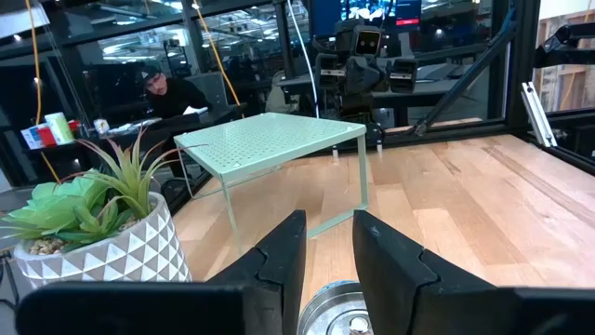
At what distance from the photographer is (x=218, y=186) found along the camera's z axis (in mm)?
683

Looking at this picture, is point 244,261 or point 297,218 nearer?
point 244,261

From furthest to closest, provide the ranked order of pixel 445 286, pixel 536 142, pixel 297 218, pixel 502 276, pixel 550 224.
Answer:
pixel 536 142 → pixel 550 224 → pixel 502 276 → pixel 297 218 → pixel 445 286

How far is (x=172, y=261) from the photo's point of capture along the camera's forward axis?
1.023 feet

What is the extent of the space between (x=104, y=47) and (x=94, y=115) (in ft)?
2.204

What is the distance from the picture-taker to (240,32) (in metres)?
2.779

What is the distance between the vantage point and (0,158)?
3.371 metres

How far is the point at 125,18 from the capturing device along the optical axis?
2.863 m

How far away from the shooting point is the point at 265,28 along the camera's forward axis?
2.761 meters

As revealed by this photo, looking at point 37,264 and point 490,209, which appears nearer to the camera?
point 37,264

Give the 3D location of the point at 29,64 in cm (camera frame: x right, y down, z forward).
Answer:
(-261.3, -102.6, 287.5)

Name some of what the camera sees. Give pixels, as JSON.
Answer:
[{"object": "person", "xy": [172, 88]}]

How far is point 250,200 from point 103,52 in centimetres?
320.0

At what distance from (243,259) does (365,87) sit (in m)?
0.509

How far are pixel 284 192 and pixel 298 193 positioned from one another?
0.032 meters

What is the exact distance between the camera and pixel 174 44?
291.2cm

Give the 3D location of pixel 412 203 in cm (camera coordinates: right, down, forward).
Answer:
(17.6, 5.0, 47.2)

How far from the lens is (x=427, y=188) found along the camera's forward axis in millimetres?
506
